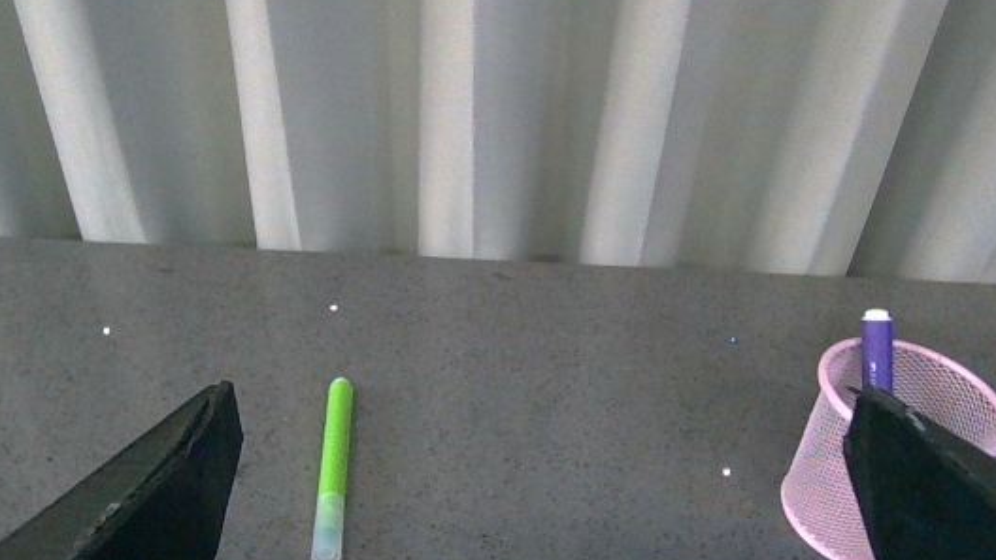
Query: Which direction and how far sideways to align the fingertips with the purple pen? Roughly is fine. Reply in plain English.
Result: 212 mm right, more or less.
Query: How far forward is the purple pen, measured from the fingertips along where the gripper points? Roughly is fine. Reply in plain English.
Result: 254 mm forward.
